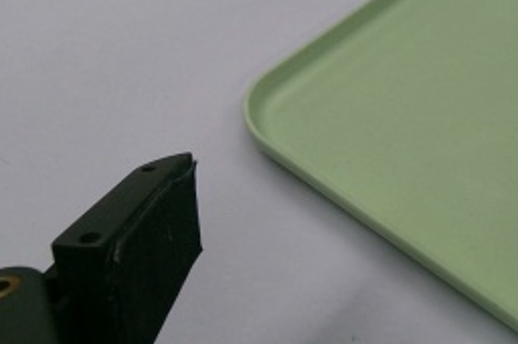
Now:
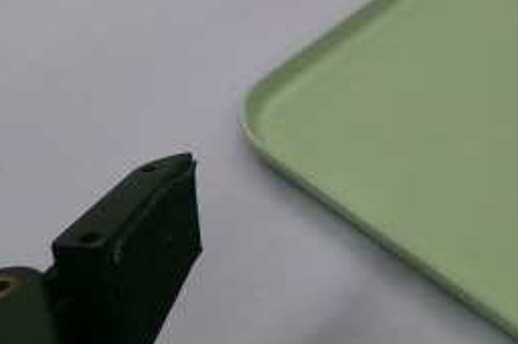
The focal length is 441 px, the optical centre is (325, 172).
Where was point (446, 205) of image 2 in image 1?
[448, 200]
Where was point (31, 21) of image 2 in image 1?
[37, 16]
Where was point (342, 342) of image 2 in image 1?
[344, 335]
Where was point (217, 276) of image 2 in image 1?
[220, 268]
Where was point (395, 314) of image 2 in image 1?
[397, 307]
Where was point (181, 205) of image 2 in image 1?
on the gripper
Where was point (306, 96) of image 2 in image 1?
[310, 92]
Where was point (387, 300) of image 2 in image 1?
[389, 293]
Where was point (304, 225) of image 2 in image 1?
[307, 219]
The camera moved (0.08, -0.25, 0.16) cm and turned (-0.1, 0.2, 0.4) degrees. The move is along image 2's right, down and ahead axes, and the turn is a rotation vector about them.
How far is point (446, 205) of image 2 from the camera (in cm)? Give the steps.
Match in image 1: (448, 200)
Lens distortion: small
Corrected for the turn = (448, 200) rotated by (0.1, -0.2, -0.4) degrees = (447, 198)
Shift in y = 198 - 205 = -7 px, too small to triangulate
Estimated depth ≈ 18.6 cm
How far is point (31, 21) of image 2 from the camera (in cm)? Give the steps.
Match in image 1: (37, 16)
Lens distortion: small
Corrected for the turn = (37, 16) rotated by (0.1, -0.2, -0.4) degrees = (34, 17)
Shift in y = 17 - 21 = -4 px, too small to triangulate
Estimated depth ≈ 28.2 cm
